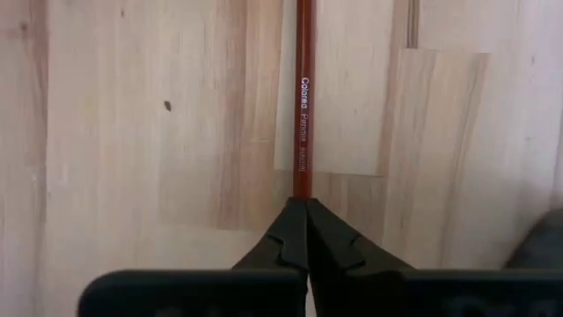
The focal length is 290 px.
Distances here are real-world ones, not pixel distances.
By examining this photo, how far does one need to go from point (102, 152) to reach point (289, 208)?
75 millimetres

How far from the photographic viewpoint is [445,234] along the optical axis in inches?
4.29

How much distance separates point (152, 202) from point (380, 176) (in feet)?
0.287

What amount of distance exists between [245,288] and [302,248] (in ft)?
0.112

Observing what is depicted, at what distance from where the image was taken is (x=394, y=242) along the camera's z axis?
0.359ft

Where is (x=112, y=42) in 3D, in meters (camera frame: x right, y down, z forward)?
(-0.062, -0.044, 0.106)

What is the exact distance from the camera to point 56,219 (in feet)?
0.363

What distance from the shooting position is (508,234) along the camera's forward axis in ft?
0.356

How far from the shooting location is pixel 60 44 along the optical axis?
4.18 inches

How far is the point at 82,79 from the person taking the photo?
107 mm

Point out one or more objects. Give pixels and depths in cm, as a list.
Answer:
- red-brown coloured pencil (303, 98): 10.6 cm

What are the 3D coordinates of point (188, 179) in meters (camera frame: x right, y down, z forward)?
(-0.034, 0.007, 0.109)

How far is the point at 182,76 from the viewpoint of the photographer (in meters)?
0.106

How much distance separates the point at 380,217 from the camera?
0.357 ft

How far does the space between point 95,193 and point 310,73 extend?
0.307 feet
